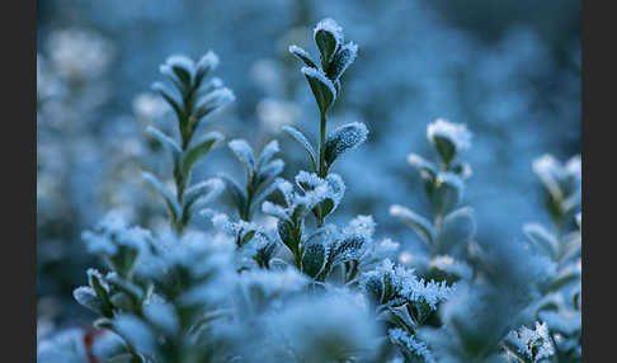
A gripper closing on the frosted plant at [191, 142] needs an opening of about 2.2 cm.
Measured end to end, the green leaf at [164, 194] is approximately 1.6 cm.
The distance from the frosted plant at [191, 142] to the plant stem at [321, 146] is 4.0 cm.
